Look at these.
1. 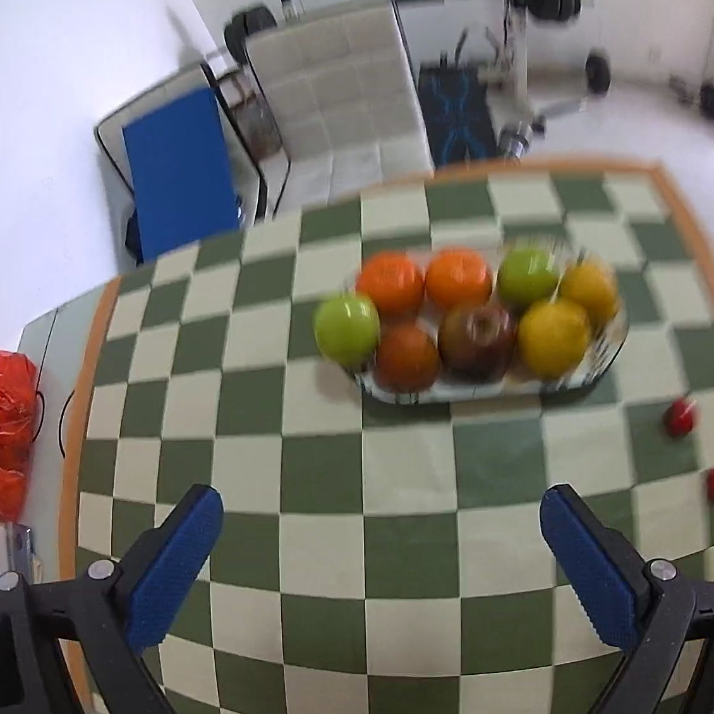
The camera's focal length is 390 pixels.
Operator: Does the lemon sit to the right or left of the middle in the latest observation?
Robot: right
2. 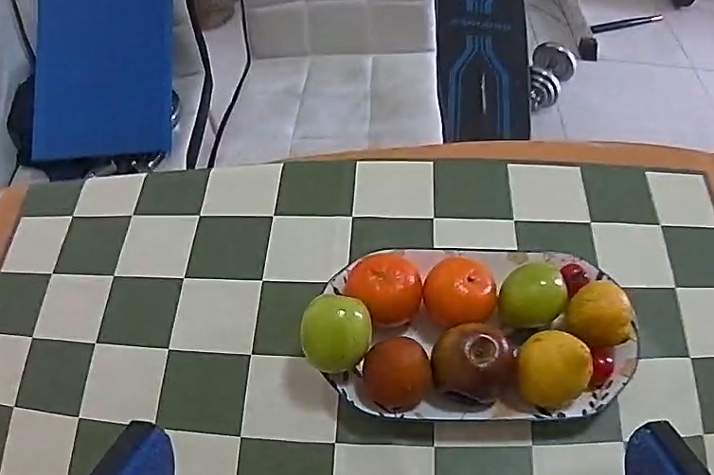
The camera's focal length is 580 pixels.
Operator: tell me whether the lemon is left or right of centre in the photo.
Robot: right
